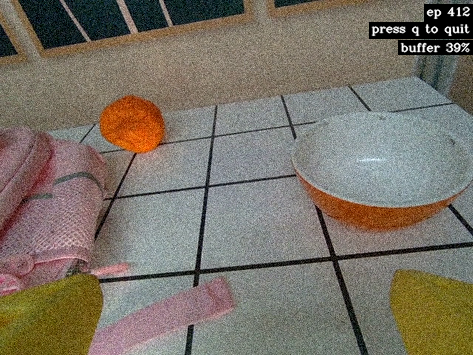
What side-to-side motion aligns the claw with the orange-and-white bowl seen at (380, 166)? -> 11.8cm right
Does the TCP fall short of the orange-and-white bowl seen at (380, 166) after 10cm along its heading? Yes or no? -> Yes
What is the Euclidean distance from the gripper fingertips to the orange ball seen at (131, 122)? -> Around 29.6cm
